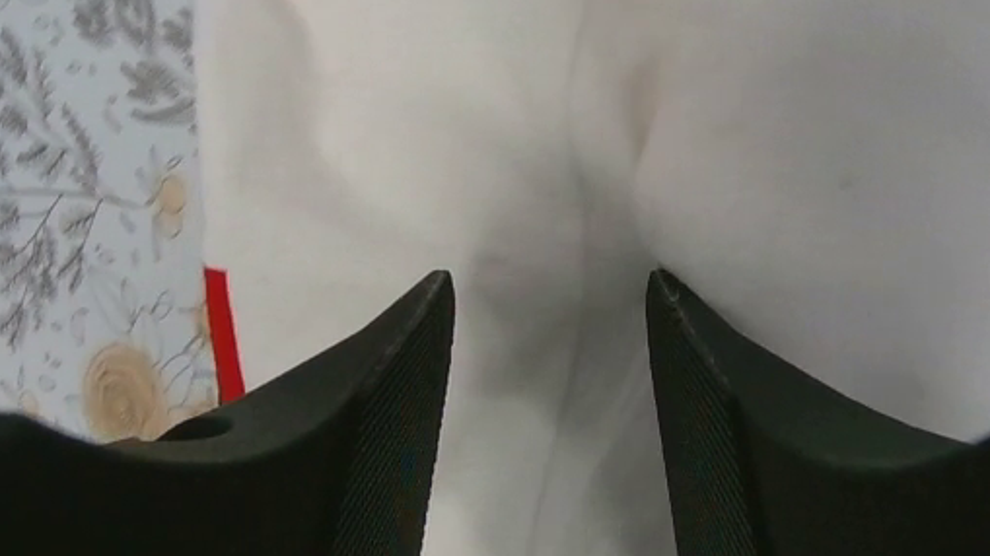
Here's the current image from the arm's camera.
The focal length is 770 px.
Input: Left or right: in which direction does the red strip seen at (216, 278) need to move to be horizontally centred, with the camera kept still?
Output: right
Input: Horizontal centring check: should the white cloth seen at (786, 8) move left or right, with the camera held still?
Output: left
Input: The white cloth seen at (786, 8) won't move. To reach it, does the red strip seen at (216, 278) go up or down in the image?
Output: up
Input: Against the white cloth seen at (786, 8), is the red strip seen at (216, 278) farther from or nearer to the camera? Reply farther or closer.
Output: farther
